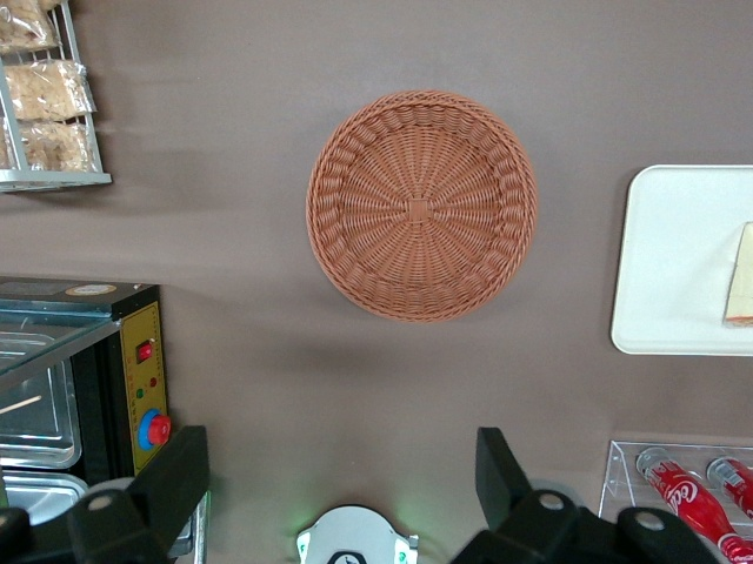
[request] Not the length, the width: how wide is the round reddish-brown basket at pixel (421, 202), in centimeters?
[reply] approximately 29 cm
